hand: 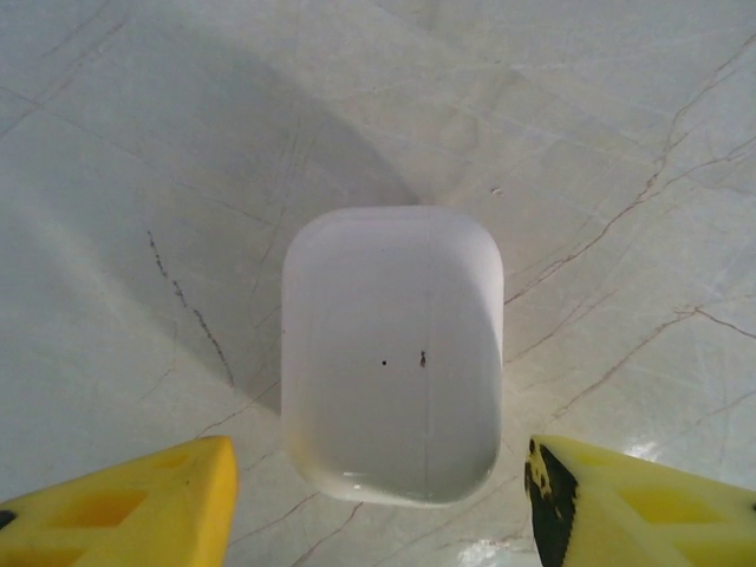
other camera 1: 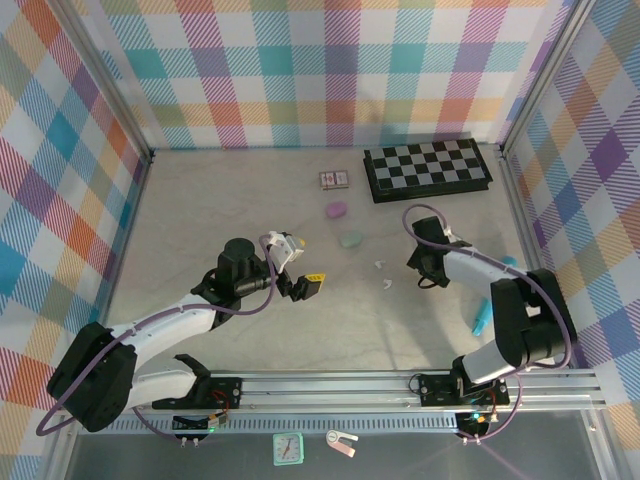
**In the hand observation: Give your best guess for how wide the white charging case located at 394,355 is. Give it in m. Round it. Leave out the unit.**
0.04

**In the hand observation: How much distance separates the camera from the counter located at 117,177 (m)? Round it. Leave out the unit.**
0.11

